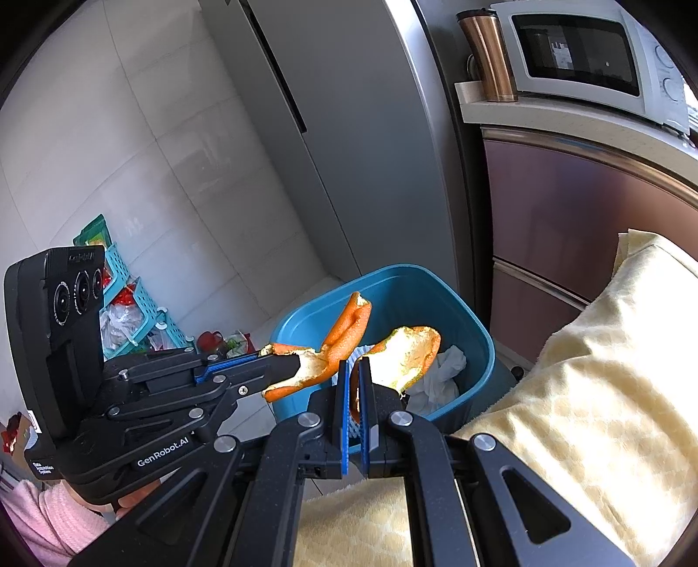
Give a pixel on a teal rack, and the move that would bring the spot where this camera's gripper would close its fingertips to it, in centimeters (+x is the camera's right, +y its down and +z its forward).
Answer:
(130, 305), offset (-87.6, -2.3, 67.2)

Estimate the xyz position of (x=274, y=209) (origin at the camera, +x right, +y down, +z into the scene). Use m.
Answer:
(-0.369, -0.447, 1.205)

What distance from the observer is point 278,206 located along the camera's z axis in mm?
1211

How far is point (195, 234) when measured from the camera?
1.048 m

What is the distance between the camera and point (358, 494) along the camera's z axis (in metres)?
0.119

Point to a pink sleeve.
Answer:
[44,519]

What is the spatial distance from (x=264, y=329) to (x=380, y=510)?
1404 mm

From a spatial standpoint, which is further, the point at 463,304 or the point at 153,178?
the point at 153,178

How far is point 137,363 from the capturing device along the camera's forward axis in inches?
5.13

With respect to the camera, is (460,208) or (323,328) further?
(460,208)

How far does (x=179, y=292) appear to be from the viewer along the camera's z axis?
1.106 metres

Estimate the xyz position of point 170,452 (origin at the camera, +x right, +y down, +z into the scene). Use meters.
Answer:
(-0.069, 0.057, 0.073)

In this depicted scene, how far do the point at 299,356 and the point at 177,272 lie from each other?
1.215 meters

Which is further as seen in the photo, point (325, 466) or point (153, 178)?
point (153, 178)

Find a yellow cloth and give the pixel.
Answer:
(588, 371)

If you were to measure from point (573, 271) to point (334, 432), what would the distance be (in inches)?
22.23

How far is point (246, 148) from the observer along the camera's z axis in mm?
993

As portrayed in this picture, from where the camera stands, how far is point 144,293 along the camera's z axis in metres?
0.928

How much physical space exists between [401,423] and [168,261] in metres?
1.296

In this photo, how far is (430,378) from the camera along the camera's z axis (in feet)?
0.930
